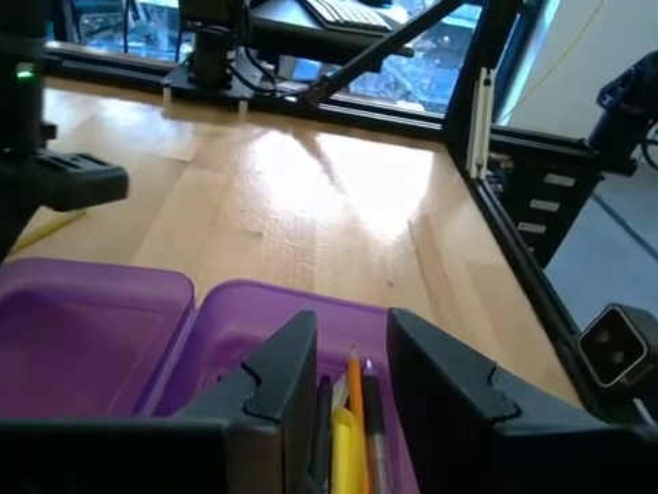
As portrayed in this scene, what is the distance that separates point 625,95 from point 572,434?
771 mm

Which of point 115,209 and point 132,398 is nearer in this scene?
point 132,398

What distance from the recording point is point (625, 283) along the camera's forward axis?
2.331 m

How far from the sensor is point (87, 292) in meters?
0.290

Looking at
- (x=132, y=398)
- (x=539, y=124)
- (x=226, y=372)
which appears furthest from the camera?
(x=539, y=124)

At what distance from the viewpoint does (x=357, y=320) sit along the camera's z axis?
302 mm

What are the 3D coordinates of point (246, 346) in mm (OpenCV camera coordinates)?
(-56, 67, 294)

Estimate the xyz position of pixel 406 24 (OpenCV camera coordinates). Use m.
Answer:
(0.100, -0.291, 0.588)

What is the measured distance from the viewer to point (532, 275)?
43.0 cm

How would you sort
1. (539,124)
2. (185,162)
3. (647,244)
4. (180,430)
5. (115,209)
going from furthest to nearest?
(539,124) > (647,244) > (185,162) > (115,209) > (180,430)

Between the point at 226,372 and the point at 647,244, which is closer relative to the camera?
the point at 226,372

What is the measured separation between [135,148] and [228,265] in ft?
0.742

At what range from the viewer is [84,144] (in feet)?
1.544

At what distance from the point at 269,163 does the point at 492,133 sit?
384mm

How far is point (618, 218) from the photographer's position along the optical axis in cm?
300.3

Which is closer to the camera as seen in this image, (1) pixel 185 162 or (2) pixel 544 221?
(1) pixel 185 162

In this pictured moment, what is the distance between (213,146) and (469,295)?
0.340 meters

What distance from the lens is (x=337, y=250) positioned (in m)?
0.405

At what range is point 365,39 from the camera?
89.7 cm

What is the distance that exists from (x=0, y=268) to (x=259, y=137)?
361mm

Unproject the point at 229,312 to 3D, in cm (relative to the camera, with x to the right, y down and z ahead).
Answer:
(-6.8, 4.4, 29.6)

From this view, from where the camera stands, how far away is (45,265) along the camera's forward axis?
0.287 m

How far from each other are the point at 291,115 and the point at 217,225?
31.8cm
